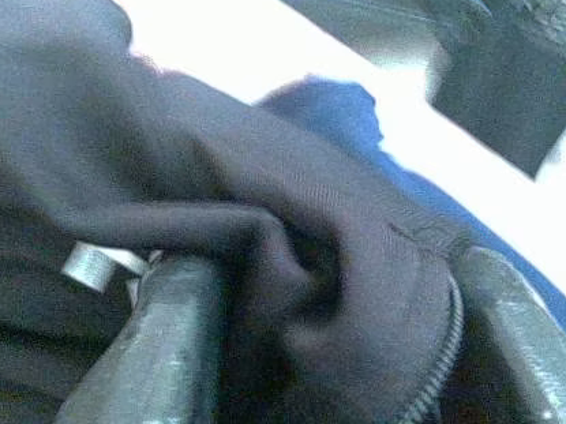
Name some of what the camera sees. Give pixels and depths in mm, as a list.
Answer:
- black jacket [52, 153]: 90 mm

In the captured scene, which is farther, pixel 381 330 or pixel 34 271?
pixel 34 271

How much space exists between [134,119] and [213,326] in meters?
0.04

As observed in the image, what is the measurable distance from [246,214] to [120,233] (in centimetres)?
1.9

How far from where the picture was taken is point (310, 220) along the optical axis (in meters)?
0.08

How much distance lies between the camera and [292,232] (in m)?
0.08

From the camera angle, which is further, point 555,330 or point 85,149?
point 85,149

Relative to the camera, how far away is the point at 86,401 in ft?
0.19

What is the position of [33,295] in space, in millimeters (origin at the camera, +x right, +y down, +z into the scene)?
(-44, 15, 96)

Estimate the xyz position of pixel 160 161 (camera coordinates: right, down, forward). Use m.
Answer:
(-0.020, -0.008, 0.091)

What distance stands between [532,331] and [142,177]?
0.06m

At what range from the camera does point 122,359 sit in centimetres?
6.2

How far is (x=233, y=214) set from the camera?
0.271 feet

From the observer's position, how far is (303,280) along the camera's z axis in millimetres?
77

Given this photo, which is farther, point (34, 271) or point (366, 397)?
point (34, 271)

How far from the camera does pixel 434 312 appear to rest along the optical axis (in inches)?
2.79

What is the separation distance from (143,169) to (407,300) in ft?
0.16

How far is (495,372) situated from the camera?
2.52 inches
